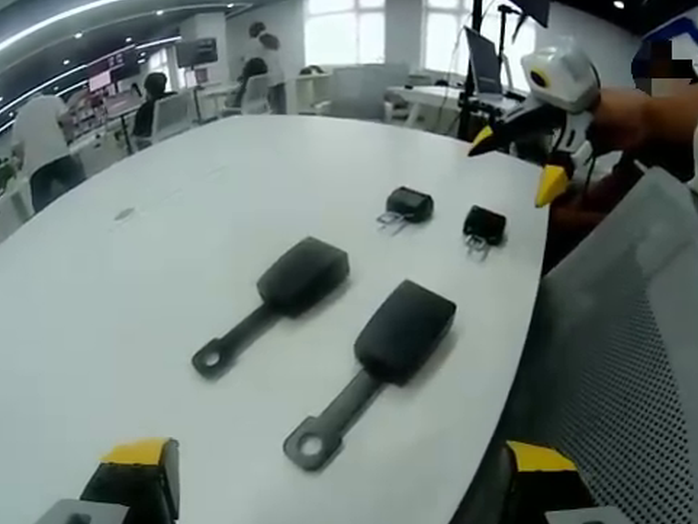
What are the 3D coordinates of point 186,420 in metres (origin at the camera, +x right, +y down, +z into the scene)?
(-0.108, 0.103, 0.165)

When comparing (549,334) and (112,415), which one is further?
(549,334)

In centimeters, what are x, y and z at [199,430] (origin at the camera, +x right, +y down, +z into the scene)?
(-9.7, 10.7, 16.1)

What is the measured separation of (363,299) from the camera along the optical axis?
265 millimetres

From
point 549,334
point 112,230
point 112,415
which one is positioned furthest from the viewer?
point 112,230

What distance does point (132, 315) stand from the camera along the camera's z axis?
0.235 metres

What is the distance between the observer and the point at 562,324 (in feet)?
0.724

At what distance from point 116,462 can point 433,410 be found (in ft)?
0.603

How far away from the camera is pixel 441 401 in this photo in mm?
190

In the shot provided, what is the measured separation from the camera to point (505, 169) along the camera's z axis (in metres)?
0.579

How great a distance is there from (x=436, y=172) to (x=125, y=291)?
49.7cm

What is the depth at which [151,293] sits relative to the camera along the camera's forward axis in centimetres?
25.9

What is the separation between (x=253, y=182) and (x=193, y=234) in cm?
15.7

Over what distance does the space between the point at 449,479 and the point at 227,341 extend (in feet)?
0.610

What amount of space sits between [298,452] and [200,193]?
41.2 cm

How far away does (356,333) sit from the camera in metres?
0.237

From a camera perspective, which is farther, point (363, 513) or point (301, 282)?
point (301, 282)

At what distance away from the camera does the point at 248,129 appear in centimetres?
77.3

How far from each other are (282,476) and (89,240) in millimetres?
443

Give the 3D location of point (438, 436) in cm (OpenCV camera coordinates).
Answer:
(6.0, 11.0, 16.9)

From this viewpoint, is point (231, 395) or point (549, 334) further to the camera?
point (549, 334)

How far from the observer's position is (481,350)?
22.5 centimetres

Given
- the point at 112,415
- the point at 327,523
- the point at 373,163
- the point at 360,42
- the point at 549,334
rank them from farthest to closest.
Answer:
1. the point at 360,42
2. the point at 373,163
3. the point at 549,334
4. the point at 112,415
5. the point at 327,523
